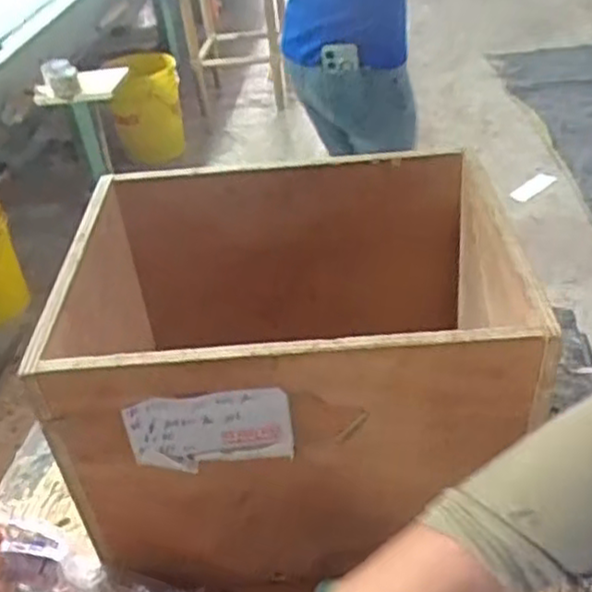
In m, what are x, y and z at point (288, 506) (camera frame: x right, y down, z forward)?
(-0.005, 0.152, 0.505)

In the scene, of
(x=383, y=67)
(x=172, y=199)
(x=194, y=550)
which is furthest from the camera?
(x=383, y=67)

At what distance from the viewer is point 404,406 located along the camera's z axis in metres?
0.448

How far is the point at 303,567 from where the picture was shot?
0.553m

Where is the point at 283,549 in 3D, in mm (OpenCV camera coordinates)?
(-9, 196, 537)

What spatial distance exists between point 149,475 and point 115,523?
0.061 m

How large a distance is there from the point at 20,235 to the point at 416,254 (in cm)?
239.5

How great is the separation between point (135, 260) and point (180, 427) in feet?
0.919

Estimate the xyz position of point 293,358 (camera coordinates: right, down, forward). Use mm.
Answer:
(-2, 38, 424)

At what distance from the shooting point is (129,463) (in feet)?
1.571

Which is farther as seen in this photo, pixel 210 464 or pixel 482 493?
pixel 210 464

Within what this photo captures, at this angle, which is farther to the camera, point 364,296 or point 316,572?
point 364,296

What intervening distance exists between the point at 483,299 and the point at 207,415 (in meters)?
0.262

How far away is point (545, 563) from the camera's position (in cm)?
36.4

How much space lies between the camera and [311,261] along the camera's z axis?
27.73 inches

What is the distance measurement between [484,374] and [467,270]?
0.204 m

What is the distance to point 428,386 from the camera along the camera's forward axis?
1.437 ft

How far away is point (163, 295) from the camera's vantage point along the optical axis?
0.723 m

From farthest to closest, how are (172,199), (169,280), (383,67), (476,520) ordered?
(383,67) → (169,280) → (172,199) → (476,520)

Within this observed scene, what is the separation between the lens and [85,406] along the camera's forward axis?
44.4 centimetres

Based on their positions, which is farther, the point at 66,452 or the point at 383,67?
the point at 383,67

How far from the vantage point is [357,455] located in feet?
1.547

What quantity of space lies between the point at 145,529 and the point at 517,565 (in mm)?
278
